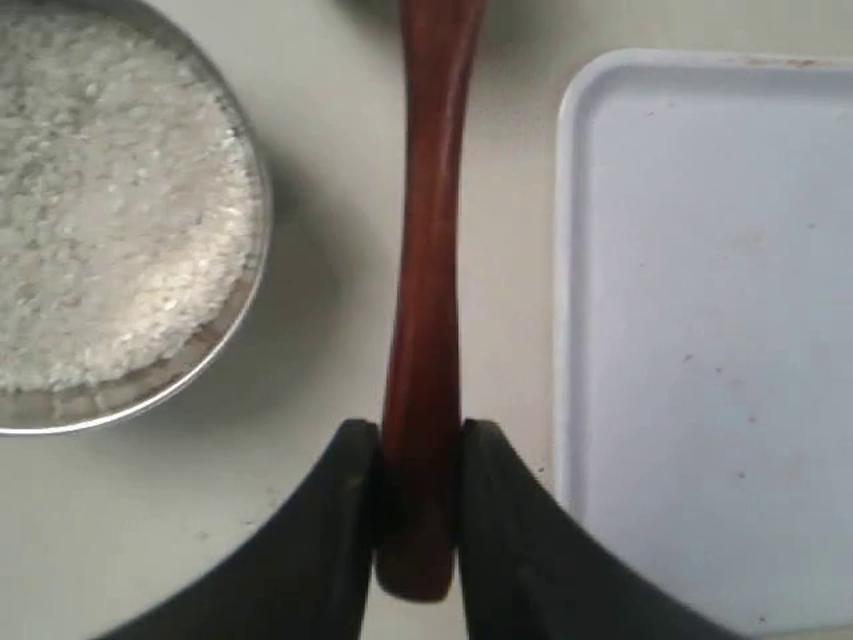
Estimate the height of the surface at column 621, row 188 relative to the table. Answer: Its height is 0.0 cm.
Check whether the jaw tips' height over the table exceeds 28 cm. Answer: nope
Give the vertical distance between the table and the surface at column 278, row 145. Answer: It's 0.0 cm up.
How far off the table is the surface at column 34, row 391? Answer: Its height is 5.3 cm.
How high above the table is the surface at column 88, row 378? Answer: Its height is 5.0 cm.
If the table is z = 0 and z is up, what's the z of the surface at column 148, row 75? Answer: Its height is 4.9 cm.
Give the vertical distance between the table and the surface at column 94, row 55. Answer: It's 4.9 cm up.
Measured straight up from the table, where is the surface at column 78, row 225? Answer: Its height is 4.1 cm.
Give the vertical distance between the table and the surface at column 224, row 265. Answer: Its height is 4.7 cm.
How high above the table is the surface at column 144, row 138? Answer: Its height is 4.4 cm.
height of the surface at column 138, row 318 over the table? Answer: Its height is 4.5 cm.
